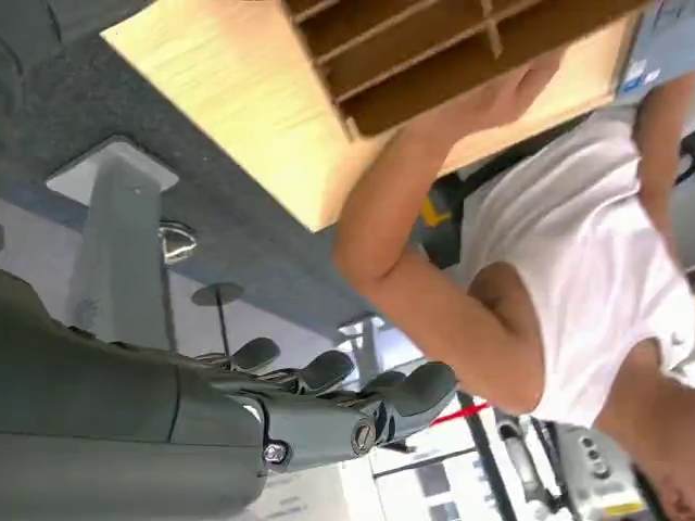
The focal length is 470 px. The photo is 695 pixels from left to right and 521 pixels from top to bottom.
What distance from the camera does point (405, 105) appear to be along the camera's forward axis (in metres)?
0.313

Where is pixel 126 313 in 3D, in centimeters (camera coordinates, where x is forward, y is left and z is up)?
(123.5, 60.1, -14.3)

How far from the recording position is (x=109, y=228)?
1.290 metres

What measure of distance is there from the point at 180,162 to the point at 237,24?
1.270m

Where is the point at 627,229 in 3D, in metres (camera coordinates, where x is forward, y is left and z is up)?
(0.693, -0.397, 0.044)

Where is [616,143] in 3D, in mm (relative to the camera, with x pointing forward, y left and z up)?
(735, -405, 177)

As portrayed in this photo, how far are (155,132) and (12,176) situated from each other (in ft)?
1.478

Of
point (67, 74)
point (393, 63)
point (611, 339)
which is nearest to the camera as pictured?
point (393, 63)

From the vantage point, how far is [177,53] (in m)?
0.374

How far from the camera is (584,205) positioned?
692 millimetres

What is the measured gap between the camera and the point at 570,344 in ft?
2.050

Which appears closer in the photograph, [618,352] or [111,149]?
[618,352]

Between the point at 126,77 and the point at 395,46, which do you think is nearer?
the point at 395,46

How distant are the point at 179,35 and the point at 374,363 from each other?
11.539 feet

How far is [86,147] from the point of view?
52.73 inches

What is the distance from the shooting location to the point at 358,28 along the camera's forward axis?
27.7 centimetres

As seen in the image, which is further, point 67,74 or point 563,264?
point 67,74

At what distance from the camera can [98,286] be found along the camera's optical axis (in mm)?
1238

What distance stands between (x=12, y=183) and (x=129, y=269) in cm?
48.6

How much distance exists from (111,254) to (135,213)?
19.6 cm

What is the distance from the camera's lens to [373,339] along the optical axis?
3.785 m

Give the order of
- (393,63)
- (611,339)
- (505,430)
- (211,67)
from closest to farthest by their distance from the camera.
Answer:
(393,63) → (211,67) → (611,339) → (505,430)

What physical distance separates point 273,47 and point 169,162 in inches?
49.16
